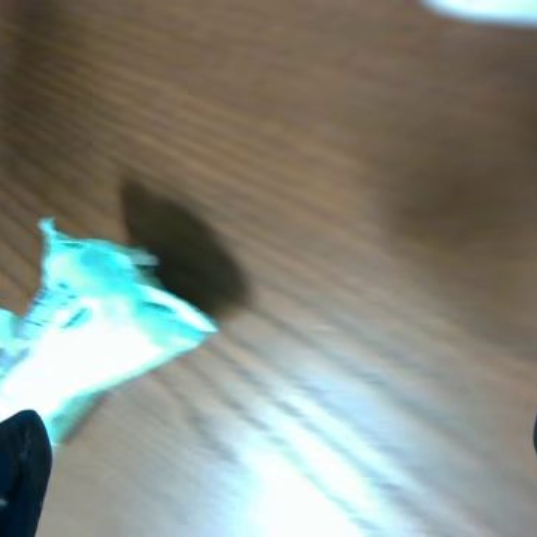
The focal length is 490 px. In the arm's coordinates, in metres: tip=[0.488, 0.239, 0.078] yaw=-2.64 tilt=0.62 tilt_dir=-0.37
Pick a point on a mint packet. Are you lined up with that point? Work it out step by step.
Mint packet: at (106, 325)
Spot straight below the gripper: (377, 373)
Offset right in the picture ≈ -0.088 m
Offset up in the picture ≈ 0.015 m
Picture right, in the arm's axes = (cos(yaw), sin(yaw)) = (cos(-2.64), sin(-2.64)) = (-0.877, -0.481)
Picture up, in the arm's axes = (-sin(yaw), cos(yaw)) = (0.481, -0.877)
Move = offset right × picture right + offset up × picture up = -0.088 × (-0.877, -0.481) + 0.015 × (0.481, -0.877) = (0.084, 0.029) m
New position = tip + move = (0.488, 0.239) + (0.084, 0.029) = (0.572, 0.268) m
Distance to move = √(0.084² + 0.029²) = 0.089 m
Lined up (within 0.02 m)? 0.089 ≥ 0.02, so no
